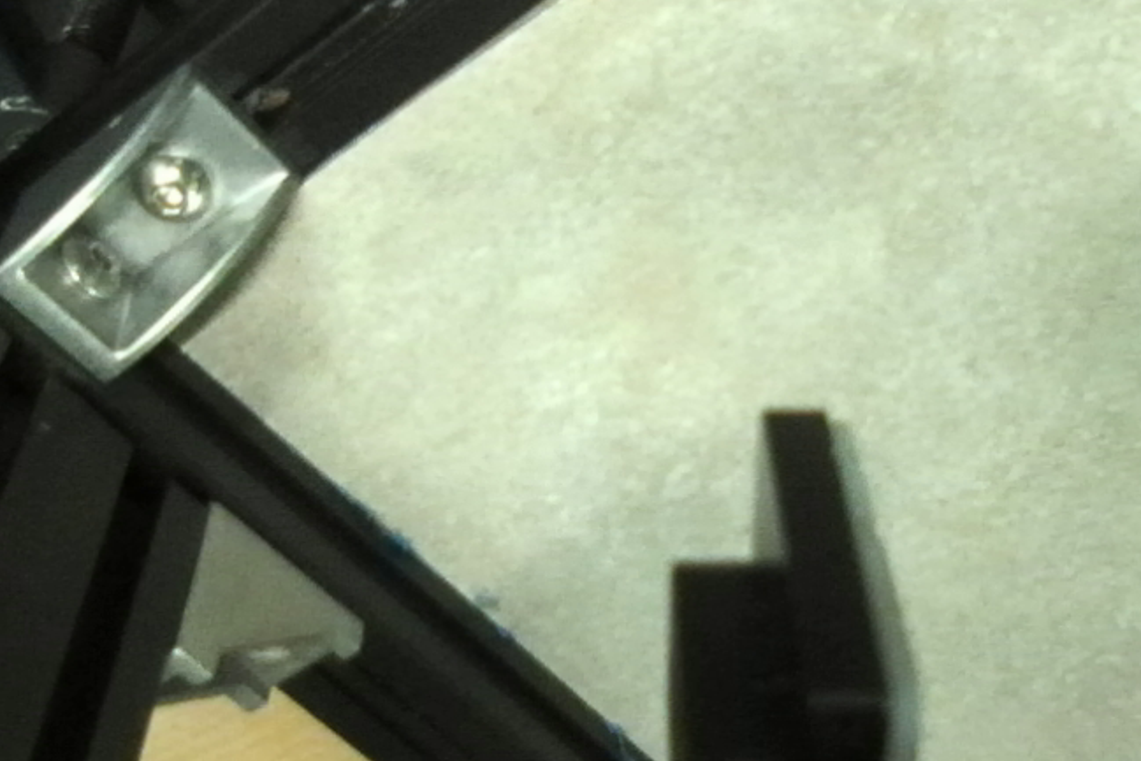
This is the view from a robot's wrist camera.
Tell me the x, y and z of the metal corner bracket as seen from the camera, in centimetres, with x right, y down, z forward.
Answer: (-5.4, -2.5, 22.6)
